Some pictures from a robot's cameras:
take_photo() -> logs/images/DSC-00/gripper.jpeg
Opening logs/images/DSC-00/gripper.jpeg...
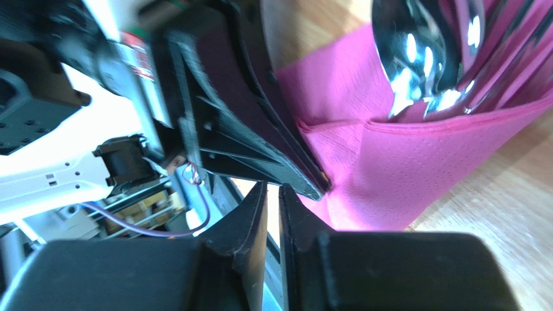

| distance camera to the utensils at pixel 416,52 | 0.09 m. |
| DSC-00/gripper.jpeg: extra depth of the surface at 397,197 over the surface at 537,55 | 0.06 m. |
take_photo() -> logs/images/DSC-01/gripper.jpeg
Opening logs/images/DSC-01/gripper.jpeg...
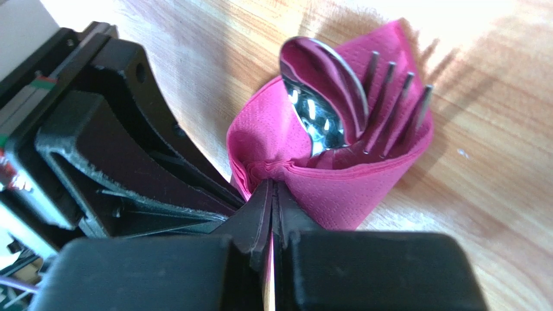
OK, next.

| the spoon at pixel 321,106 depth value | 0.10 m. |
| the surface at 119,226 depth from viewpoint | 0.13 m. |
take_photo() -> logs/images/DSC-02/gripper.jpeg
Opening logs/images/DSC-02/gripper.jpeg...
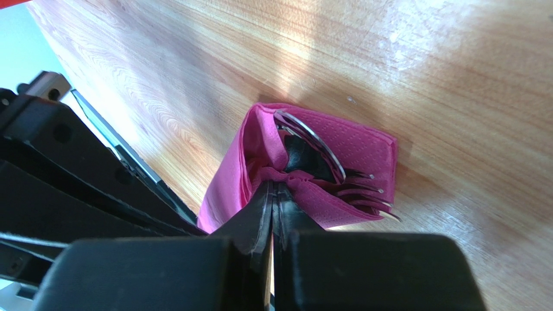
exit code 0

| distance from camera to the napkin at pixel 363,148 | 0.10 m. |
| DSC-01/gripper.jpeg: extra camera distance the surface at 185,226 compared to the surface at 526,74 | 0.07 m. |
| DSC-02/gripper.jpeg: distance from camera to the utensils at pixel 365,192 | 0.11 m. |
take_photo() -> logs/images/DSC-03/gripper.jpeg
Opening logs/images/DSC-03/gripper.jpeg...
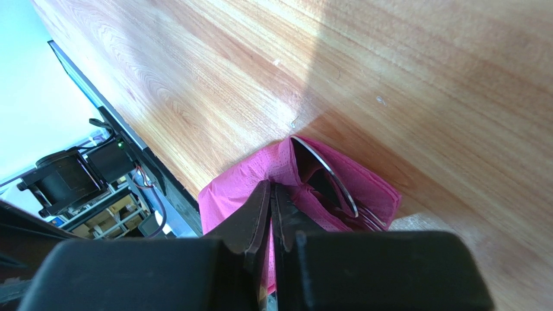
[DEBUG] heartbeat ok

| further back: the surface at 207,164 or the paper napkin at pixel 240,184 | The surface at 207,164. |
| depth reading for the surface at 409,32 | 0.06 m. |
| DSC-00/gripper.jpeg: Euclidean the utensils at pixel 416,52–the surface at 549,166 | 0.05 m. |
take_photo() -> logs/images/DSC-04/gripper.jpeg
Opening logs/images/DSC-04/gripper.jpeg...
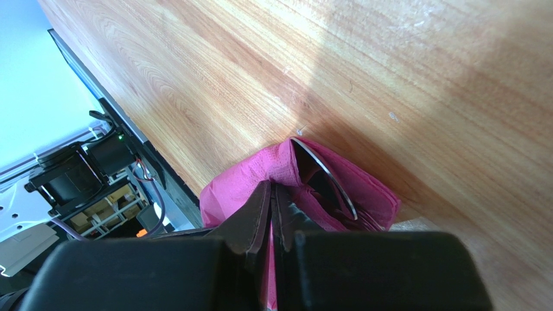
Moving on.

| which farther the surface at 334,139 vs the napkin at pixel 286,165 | The napkin at pixel 286,165. |
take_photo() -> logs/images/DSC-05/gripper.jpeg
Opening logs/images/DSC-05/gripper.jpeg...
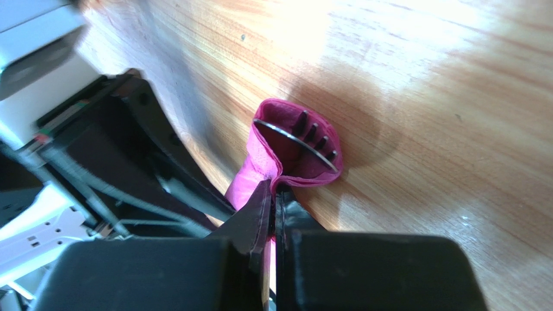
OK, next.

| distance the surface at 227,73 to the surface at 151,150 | 0.08 m. |
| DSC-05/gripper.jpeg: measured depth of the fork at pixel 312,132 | 0.11 m. |
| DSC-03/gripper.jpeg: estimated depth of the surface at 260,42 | 0.10 m. |
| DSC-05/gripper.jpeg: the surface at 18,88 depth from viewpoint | 0.13 m. |
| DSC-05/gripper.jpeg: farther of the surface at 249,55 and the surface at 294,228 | The surface at 249,55. |
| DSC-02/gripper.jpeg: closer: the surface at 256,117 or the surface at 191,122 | The surface at 256,117. |
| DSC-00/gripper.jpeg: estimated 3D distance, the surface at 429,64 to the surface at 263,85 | 0.08 m. |
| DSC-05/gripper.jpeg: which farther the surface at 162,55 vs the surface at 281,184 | The surface at 162,55. |
